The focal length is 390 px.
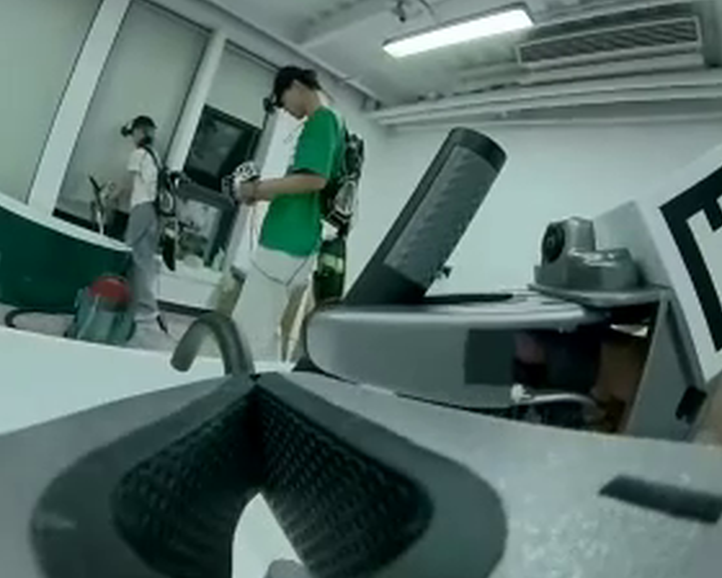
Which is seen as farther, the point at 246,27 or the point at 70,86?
the point at 246,27

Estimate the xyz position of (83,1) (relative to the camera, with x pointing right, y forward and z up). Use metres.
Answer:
(-2.148, 2.008, 2.262)

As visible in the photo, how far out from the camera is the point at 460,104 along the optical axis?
11.325ft

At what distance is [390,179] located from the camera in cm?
441.6

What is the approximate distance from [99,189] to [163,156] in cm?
65.7

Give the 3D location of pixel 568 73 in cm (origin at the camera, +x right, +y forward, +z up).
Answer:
(169.6, 269.3, 153.1)

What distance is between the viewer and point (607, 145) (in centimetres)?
301.0

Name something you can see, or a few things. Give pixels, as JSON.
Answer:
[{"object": "spout", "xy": [233, 344]}]

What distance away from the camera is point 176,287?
3.232 metres

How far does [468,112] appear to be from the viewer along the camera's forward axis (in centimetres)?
351.6

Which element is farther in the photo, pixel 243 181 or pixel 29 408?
pixel 243 181

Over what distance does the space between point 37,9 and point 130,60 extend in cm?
90.8

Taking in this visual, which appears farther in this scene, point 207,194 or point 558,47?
point 207,194

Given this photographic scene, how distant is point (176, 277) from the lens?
3199mm

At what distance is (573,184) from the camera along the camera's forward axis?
3187 millimetres

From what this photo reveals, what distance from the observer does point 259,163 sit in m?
3.617

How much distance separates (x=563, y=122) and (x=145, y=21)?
377.6 cm

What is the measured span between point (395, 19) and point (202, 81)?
1764 millimetres
